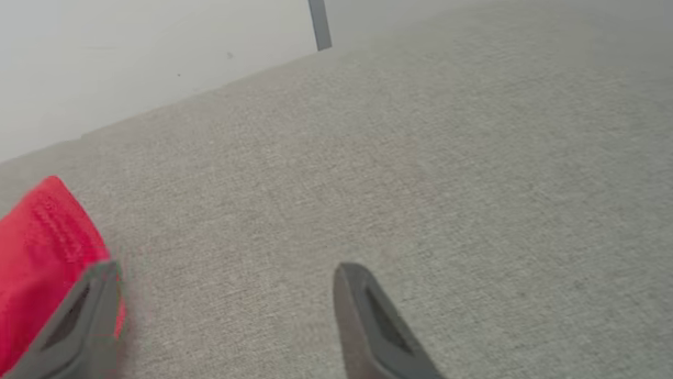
Operator: Where along the depth axis is the surface at (440, 38), counting from the camera?
[A] 422 millimetres [B] 192 millimetres
Robot: A
Operator: Where along the depth axis is the surface at (148, 175), counting from the camera?
[A] 1392 millimetres [B] 662 millimetres [C] 315 millimetres [D] 149 millimetres
Robot: C
Operator: Where along the depth axis is the surface at (212, 120), counting from the camera?
[A] 509 millimetres [B] 362 millimetres
Robot: B
Operator: Where along the depth axis is the surface at (187, 303), counting from the camera?
[A] 427 millimetres [B] 119 millimetres [C] 225 millimetres
Robot: C
Operator: Where along the depth axis is the surface at (623, 352), counting from the camera?
[A] 189 millimetres [B] 30 millimetres [C] 102 millimetres [D] 55 millimetres
Robot: A
Operator: Where along the depth axis is the surface at (317, 170), counting from the camera?
[A] 452 millimetres [B] 291 millimetres
Robot: B
Operator: How far from the camera would you say the surface at (382, 87) is?
[A] 579 millimetres [B] 362 millimetres
Robot: B
